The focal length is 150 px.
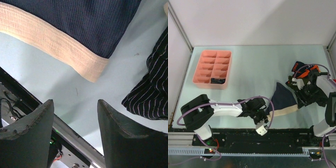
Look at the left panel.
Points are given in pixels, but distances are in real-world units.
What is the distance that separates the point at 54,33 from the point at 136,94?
4.29 inches

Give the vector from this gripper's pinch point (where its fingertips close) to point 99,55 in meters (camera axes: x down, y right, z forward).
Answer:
(-0.047, 0.025, 0.008)

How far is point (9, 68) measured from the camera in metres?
0.235

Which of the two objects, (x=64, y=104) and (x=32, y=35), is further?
(x=64, y=104)

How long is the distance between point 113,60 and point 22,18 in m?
0.115

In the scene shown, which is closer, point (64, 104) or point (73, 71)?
point (73, 71)

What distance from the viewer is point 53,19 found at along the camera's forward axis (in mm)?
159

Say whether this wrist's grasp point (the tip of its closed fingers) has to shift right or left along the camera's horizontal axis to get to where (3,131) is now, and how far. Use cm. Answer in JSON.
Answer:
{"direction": "left", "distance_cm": 2.9}

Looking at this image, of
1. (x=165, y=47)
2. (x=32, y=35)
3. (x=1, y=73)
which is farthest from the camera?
(x=1, y=73)

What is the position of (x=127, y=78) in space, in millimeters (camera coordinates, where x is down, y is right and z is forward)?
(-6, 48, 168)

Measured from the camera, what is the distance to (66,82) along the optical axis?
20.8cm

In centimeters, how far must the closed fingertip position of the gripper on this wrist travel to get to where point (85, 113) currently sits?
8.6

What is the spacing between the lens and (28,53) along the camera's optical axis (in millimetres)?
202

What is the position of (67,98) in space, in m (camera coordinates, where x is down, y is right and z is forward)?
(0.022, -0.026, 0.227)

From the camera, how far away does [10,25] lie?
0.175 m

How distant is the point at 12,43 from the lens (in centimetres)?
20.1

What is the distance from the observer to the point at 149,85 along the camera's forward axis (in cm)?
15.0

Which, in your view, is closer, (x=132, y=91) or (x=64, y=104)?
(x=132, y=91)

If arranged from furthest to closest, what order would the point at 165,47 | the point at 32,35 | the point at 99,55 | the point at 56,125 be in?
the point at 56,125 → the point at 32,35 → the point at 99,55 → the point at 165,47

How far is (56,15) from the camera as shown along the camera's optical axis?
0.504 ft

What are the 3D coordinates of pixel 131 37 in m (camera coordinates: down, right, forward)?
(-0.043, 0.043, 0.142)

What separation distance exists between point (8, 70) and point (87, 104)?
13.9cm

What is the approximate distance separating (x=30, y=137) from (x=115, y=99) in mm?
139

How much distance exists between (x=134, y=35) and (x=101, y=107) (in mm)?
73

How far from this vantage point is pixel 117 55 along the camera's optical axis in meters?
0.157

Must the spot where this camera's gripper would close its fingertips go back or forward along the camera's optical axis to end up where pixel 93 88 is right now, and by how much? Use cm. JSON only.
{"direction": "forward", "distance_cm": 4.6}

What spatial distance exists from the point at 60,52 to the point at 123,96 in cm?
9.2
